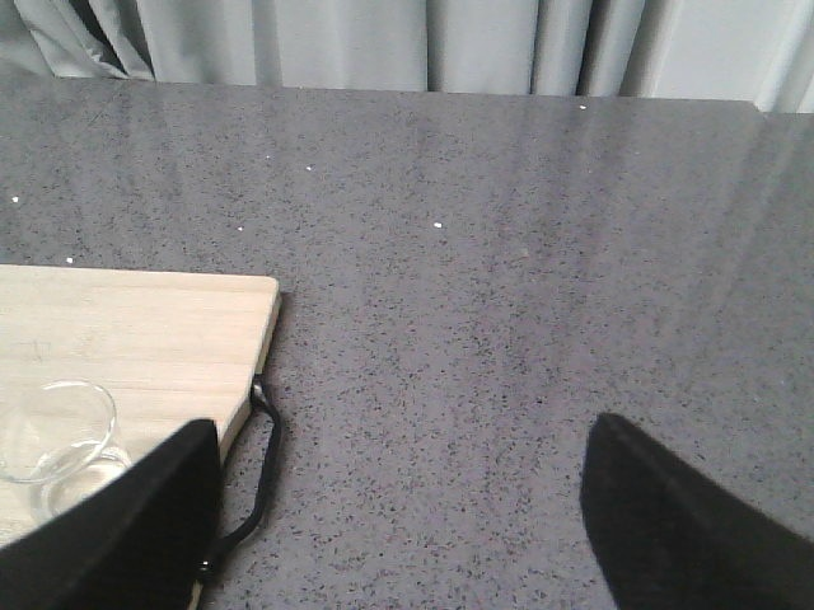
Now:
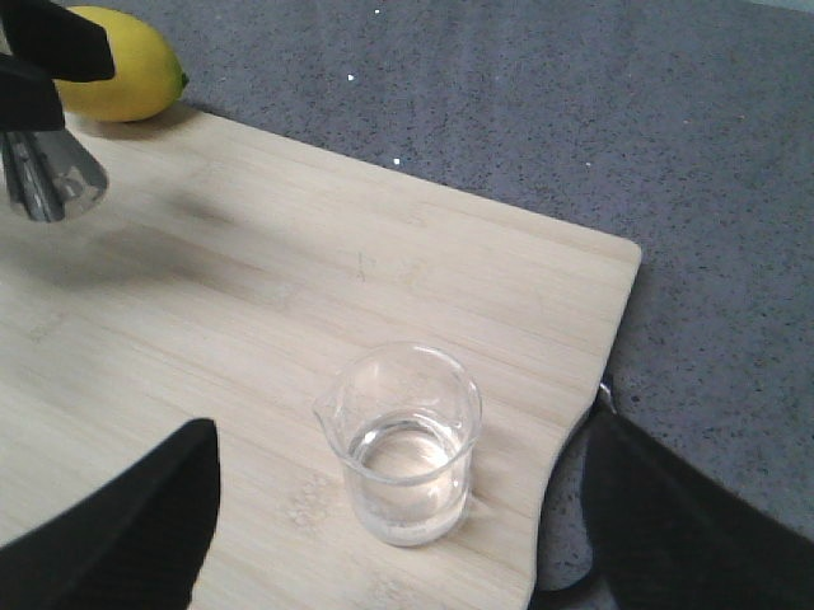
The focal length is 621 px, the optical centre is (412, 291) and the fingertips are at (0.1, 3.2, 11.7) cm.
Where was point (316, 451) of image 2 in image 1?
[6, 506]
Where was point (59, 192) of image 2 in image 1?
out of view
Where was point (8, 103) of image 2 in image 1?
out of view
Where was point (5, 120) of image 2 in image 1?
out of view
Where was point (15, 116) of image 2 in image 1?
out of view
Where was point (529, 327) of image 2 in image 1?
[192, 358]
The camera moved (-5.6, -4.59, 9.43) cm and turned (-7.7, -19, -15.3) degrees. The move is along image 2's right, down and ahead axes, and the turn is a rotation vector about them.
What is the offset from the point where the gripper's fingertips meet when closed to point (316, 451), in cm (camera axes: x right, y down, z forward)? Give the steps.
Same point in image 1: (6, 506)
Lens distortion: small
Without the rotation = (6, 506) rotated by (7.7, 19, 15.3) degrees = (236, 323)
Parallax in y = 323 - 451 = -128 px
Pixels from centre = 323 - 291 = 32 px
Depth = (focal length * move down - pixels from centre * move ahead) / parallax = (621 * (-4.59) - 32 * 9.43) / (-128) = (-2850.39 - 301.76) / (-128) = -3152.15 / (-128) = 24.6 cm
Right of the camera = (x - centre x) * depth / focal length = (316 - 412) * 24.6 / 621 = -3.8 cm
Down from the camera = (y - centre y) * depth / focal length = (451 - 291) * 24.6 / 621 = 6.3 cm
Offset = (right, down, depth) - fingertips = (-3.8, 6.3, 24.6) - (0.1, 3.2, 11.7) = (-3.9, 3.1, 12.9) cm
Is that point where the fingertips would close? no
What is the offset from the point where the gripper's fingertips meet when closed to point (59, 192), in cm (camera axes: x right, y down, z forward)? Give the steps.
Same point in image 1: out of view, so can't triangulate
Depth by eye ≈ 26.3 cm
Right of the camera ≈ -14.8 cm
Down from the camera ≈ -4.1 cm
Offset = (right, down, depth) - fingertips = (-14.8, -4.1, 26.3) - (0.1, 3.2, 11.7) = (-14.9, -7.3, 14.6) cm
Is that point where the fingertips would close? no
